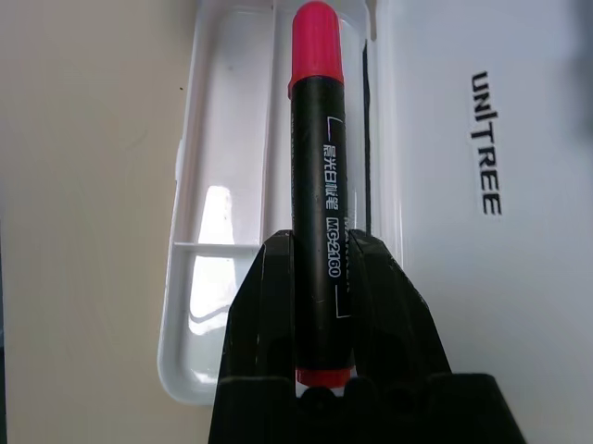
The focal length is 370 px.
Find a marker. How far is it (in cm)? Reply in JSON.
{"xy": [316, 88], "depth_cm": 11.5}
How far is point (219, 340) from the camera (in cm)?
15.2
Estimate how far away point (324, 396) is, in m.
0.065
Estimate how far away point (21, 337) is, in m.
0.152
